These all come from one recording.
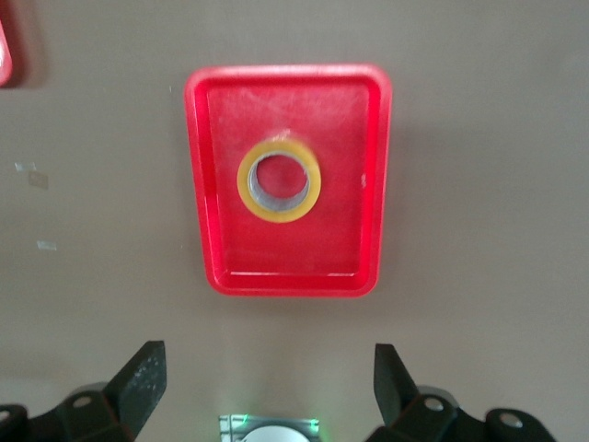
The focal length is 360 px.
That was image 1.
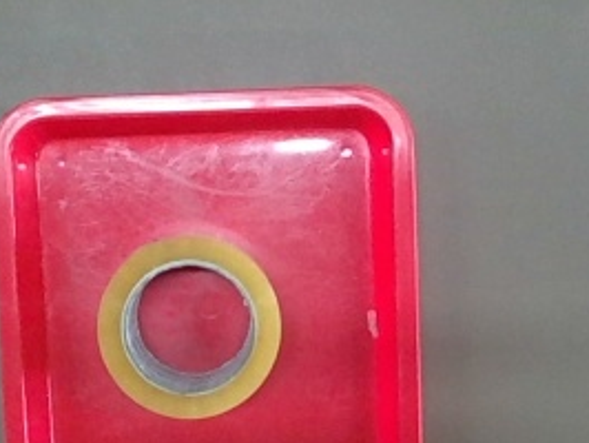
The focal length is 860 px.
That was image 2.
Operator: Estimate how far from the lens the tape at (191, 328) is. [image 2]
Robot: 566 millimetres
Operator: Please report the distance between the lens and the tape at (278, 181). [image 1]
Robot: 524 millimetres
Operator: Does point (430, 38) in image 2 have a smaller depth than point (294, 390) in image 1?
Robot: Yep
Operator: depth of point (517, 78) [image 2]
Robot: 574 millimetres
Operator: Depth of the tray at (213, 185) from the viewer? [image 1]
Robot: 522 millimetres
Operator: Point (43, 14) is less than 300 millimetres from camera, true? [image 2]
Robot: Nope
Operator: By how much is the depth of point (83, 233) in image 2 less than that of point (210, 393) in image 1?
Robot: 125 millimetres
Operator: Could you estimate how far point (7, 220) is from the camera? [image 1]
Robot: 572 millimetres
